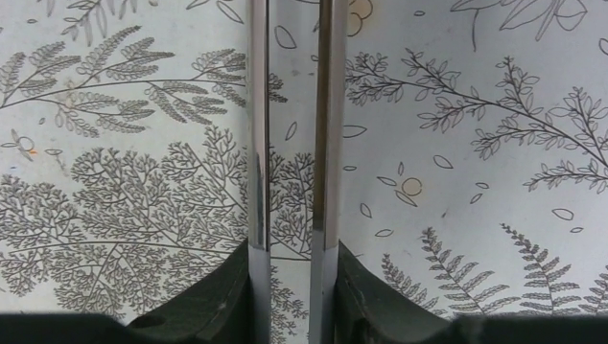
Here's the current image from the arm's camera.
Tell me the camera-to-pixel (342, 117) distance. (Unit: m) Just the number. 0.148
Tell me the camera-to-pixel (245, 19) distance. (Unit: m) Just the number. 0.139
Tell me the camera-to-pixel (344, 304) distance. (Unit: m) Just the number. 0.091
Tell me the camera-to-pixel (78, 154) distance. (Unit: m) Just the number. 0.157
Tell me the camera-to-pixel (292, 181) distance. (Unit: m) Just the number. 0.157
